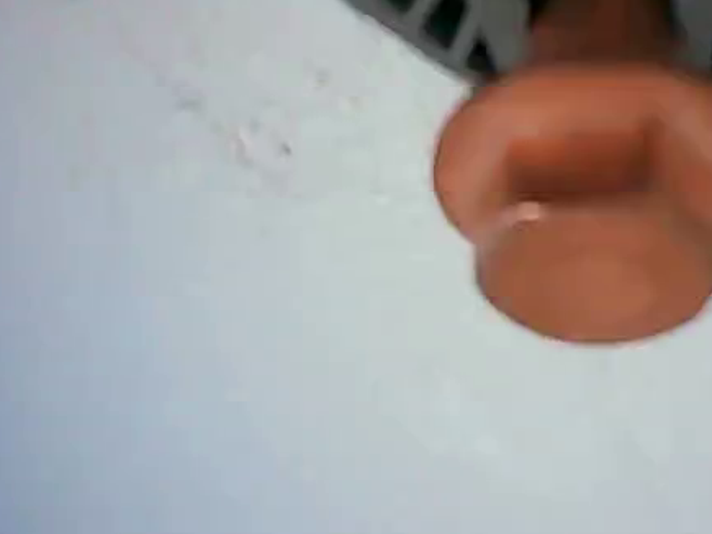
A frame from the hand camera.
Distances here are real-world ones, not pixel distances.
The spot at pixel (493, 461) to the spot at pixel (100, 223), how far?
154 millimetres
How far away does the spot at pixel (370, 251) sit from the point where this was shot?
265 millimetres
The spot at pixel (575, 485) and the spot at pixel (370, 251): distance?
110 millimetres
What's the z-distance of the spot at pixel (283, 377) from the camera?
248 millimetres
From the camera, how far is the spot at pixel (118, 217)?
246 millimetres
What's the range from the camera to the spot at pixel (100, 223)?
243 millimetres
